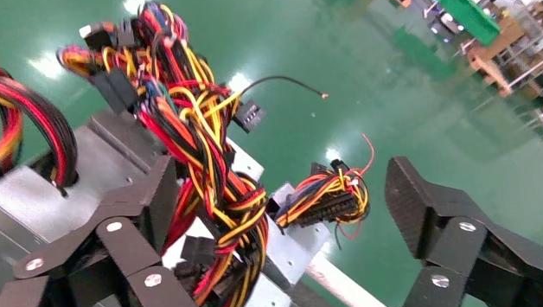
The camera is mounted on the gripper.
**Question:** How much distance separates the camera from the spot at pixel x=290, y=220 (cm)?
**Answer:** The camera is 30.8 cm from the spot at pixel x=290, y=220.

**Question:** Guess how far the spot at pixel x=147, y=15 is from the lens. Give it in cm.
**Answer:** 22.7 cm from the camera.

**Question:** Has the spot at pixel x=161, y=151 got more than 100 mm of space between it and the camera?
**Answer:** yes

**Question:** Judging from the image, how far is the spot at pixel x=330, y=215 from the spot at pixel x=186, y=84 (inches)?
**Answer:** I get 6.7 in.

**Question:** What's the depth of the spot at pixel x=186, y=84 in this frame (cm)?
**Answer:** Roughly 21.8 cm.

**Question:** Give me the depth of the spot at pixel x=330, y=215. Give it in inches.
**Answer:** Depth: 12.6 in.

